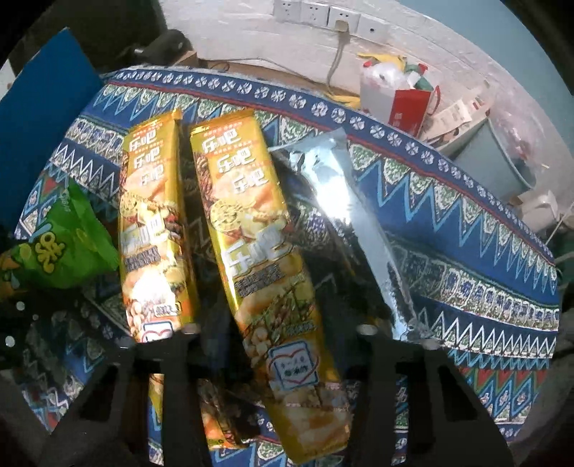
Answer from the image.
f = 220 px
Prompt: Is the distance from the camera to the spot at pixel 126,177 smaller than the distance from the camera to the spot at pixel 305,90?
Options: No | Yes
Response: Yes

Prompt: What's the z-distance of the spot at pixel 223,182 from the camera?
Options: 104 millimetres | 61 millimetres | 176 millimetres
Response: 104 millimetres

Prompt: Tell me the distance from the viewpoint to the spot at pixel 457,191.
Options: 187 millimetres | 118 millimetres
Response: 118 millimetres

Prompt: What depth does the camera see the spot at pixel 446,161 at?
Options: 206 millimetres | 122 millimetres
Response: 122 millimetres

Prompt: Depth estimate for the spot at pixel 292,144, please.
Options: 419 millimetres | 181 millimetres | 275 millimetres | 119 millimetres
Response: 119 millimetres

